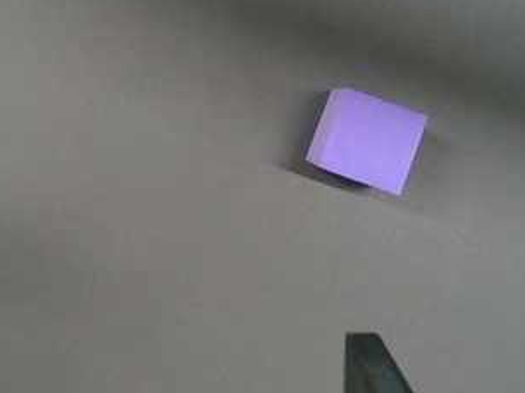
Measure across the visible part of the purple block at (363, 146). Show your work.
Real size ≈ 5.9 cm
Edge pixels: (352, 180), (380, 100)
Apparent size = sqrt((380 - 352)^2 + (180 - 100)^2) = 85 px
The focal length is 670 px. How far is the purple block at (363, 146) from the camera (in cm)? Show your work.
Distance = focal length * real size / apparent size = 670 * 5.9 / 85 = 46.5 cm
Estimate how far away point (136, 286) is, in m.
0.535
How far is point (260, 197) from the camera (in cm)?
53.2
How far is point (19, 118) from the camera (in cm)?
53.8
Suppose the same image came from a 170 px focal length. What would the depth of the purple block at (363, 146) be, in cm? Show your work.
Distance = focal length * real size / apparent size = 170 * 5.9 / 85 = 11.8 cm
